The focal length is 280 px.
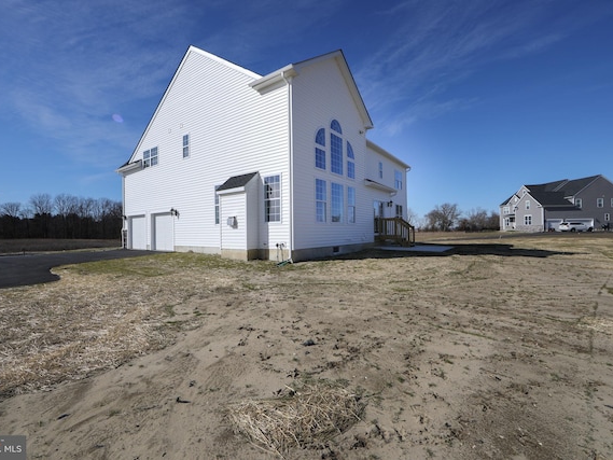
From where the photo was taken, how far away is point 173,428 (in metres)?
2.07

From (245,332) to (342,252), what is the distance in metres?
11.5

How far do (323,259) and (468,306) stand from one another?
7975mm

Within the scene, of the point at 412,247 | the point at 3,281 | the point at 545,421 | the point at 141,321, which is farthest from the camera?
the point at 412,247

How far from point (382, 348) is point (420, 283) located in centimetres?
463

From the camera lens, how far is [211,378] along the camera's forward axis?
2.82m

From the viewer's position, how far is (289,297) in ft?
20.3

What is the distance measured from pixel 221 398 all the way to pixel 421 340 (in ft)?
8.67

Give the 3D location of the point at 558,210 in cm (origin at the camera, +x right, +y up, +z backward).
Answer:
(4268, 331, -4924)

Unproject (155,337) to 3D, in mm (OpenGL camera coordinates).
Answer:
(-2139, -1523, -3884)

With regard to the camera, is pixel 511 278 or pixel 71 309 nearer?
pixel 71 309

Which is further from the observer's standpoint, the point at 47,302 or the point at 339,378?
the point at 47,302

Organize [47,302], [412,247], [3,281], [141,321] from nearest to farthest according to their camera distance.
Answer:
[141,321] → [47,302] → [3,281] → [412,247]

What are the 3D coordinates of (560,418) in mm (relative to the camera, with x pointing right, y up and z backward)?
(1971, -1465, -2255)

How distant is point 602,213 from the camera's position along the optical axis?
49458 millimetres

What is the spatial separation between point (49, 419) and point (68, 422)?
0.64 ft

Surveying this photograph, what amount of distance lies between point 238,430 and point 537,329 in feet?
14.7

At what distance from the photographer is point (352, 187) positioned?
1661 centimetres

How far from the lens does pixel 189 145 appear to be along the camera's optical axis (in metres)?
16.2

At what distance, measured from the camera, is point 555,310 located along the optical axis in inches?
206

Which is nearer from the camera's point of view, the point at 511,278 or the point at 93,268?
the point at 511,278

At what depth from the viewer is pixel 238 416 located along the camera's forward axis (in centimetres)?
221

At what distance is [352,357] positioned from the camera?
3.30 metres
